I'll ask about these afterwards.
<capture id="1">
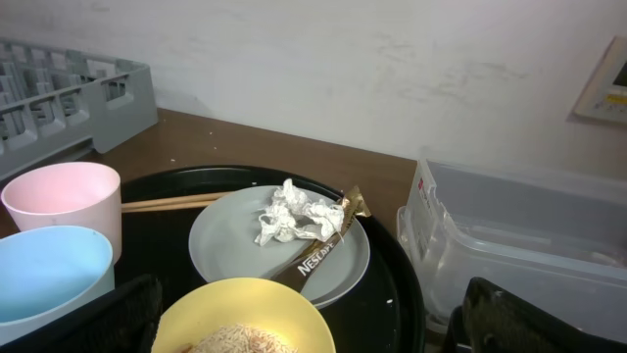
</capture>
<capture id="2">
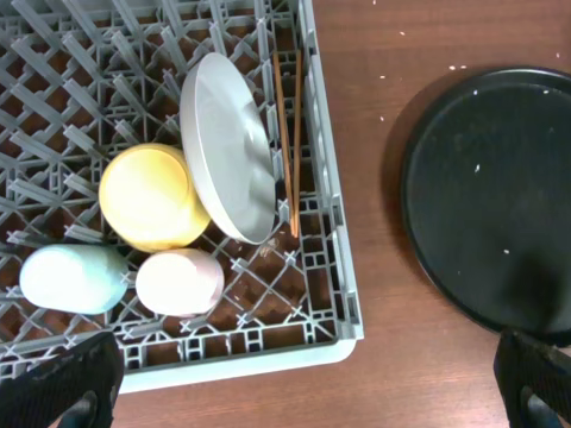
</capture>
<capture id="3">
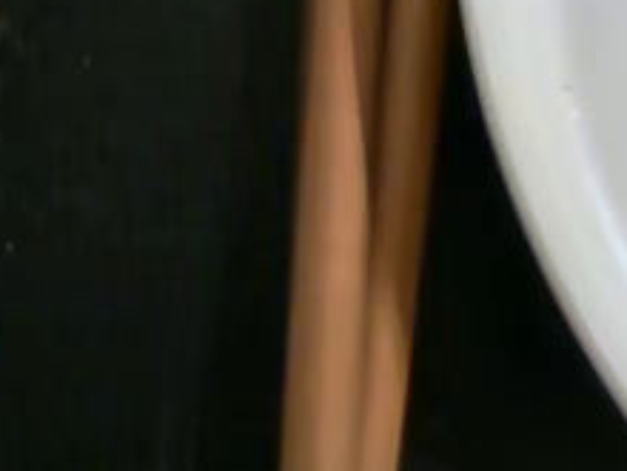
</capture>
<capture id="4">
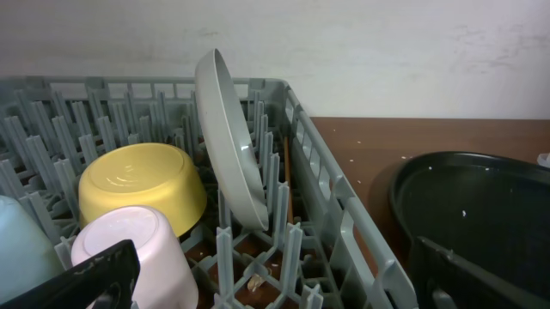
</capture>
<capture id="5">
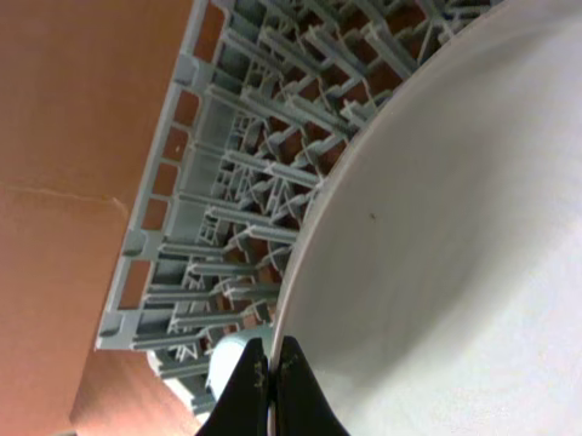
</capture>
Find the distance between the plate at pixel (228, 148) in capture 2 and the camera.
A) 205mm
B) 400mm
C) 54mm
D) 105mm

B)

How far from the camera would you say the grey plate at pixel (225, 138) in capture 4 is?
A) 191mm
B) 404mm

A)

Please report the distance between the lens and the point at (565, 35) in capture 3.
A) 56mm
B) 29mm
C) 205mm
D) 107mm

D)

